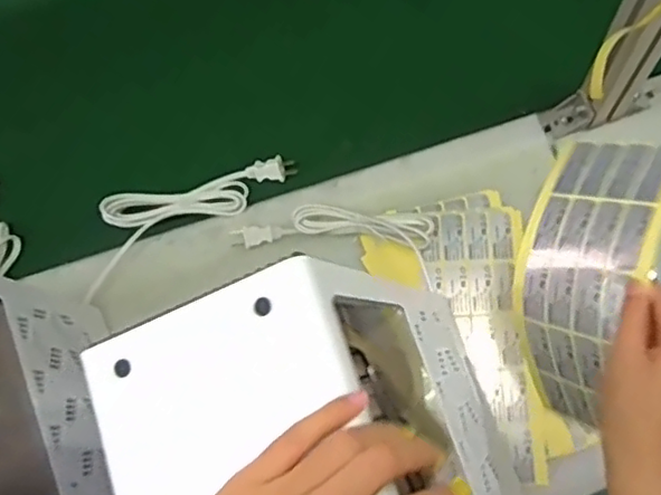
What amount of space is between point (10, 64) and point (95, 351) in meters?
0.573

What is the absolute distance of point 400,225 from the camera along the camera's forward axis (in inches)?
27.20

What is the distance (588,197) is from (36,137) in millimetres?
623

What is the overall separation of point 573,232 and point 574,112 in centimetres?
25.2

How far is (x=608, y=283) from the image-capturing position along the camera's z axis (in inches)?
19.05

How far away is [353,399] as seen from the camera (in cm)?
31.6

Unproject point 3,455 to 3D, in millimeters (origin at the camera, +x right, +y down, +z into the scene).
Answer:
(-227, 147, 517)

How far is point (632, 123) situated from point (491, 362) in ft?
1.019

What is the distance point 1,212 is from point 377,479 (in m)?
0.640

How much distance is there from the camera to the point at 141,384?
36.6 centimetres

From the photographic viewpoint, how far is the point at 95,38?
2.679 ft

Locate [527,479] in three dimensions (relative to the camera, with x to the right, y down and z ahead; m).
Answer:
(0.190, 0.222, 0.622)

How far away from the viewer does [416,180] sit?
2.356ft

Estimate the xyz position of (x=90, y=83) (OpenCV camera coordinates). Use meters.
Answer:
(-0.273, -0.193, 0.820)

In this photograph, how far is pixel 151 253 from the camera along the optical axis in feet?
2.412

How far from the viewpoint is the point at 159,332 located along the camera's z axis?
36.7 cm

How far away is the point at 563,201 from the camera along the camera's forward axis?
537mm
